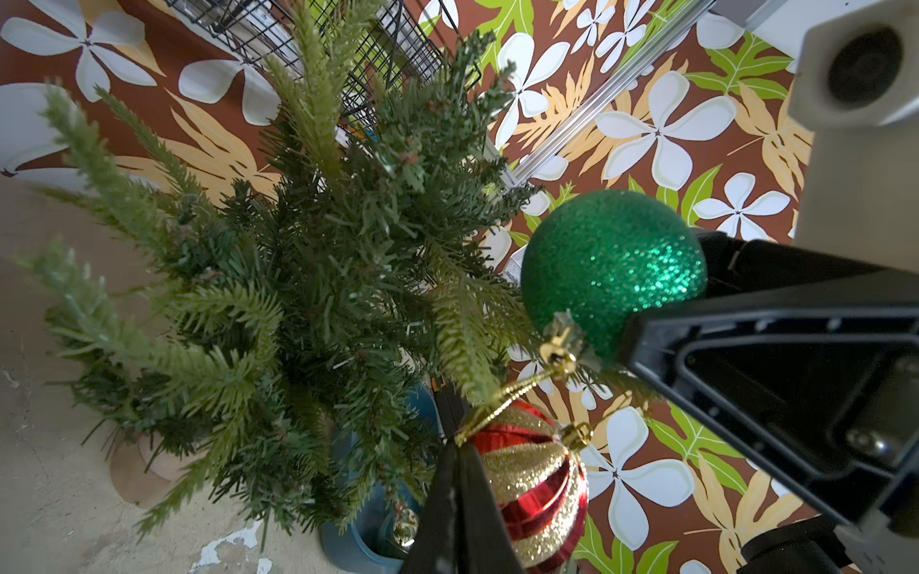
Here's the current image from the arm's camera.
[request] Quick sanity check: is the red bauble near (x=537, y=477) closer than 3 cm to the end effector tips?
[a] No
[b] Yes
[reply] [a]
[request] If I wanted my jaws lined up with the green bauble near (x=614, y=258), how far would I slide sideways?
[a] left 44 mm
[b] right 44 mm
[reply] [b]
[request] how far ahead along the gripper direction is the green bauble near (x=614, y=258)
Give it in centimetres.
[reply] 2.1 cm.
